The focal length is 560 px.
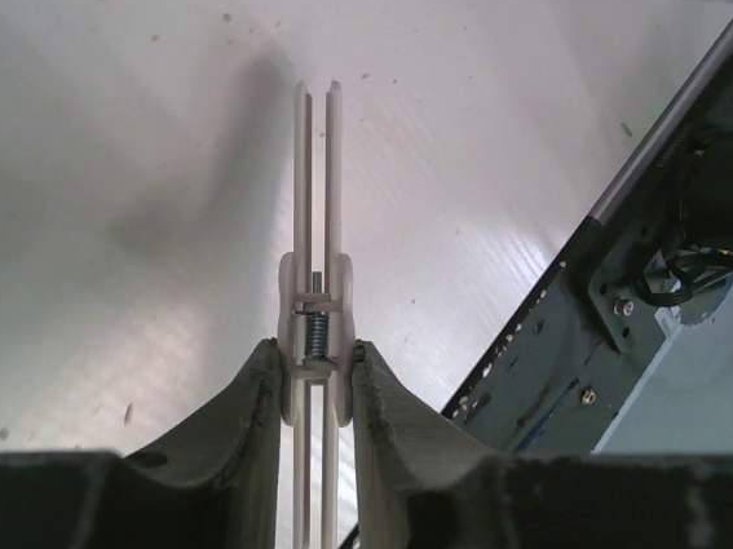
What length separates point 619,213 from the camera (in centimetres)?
29.7

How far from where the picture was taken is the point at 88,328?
0.535 ft

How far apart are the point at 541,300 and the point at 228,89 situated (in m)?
0.185

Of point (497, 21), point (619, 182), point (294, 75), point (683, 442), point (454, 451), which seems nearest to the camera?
point (454, 451)

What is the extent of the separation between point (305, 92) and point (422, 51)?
0.058 metres

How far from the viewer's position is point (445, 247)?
0.241m

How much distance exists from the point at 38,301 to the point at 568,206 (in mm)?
237

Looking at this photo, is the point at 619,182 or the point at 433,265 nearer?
the point at 433,265

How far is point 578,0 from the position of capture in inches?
10.02

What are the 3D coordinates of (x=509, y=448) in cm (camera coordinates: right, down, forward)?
(7.5, 9.2, 29.6)

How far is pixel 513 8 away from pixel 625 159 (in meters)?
0.112

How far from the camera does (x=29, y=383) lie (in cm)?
15.6

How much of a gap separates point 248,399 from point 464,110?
6.71 inches

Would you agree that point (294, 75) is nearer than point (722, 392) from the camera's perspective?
Yes

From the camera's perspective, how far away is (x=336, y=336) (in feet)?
0.457

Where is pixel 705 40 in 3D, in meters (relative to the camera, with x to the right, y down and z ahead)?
(0.185, -0.128, 0.319)

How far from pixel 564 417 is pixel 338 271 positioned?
22.0 cm

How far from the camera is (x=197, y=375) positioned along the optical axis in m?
0.187

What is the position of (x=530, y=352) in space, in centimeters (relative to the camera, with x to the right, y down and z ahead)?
(8.3, 4.0, 28.9)

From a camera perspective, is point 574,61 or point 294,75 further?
point 574,61

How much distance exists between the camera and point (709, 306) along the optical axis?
1.260ft

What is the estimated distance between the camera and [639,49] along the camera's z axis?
0.287m

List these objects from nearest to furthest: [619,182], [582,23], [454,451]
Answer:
[454,451], [582,23], [619,182]
